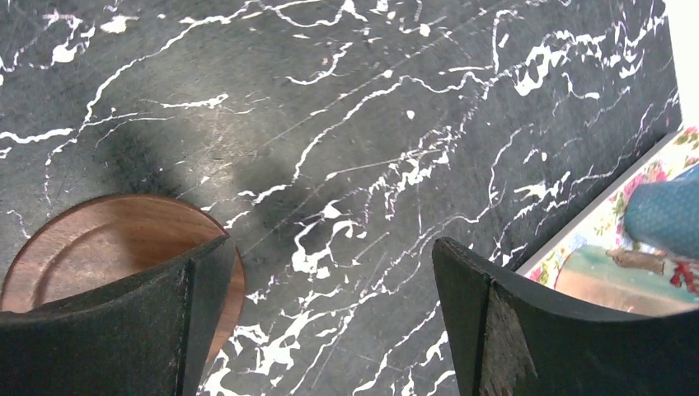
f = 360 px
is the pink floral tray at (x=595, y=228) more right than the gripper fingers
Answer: yes
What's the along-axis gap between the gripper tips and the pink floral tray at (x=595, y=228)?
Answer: Close to 9.2 cm.
